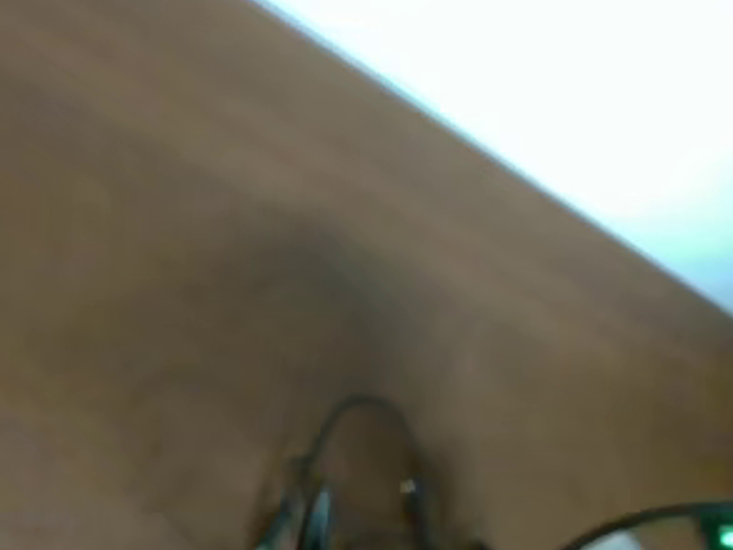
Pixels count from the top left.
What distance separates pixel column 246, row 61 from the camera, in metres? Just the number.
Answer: 0.569
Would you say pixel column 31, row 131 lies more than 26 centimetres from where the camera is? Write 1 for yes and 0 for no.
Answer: 1
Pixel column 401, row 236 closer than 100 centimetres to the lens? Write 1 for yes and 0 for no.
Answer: 1
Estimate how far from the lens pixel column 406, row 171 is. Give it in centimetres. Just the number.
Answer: 65.0
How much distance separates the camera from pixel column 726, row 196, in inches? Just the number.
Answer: 29.9
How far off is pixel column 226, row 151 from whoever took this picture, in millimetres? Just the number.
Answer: 532
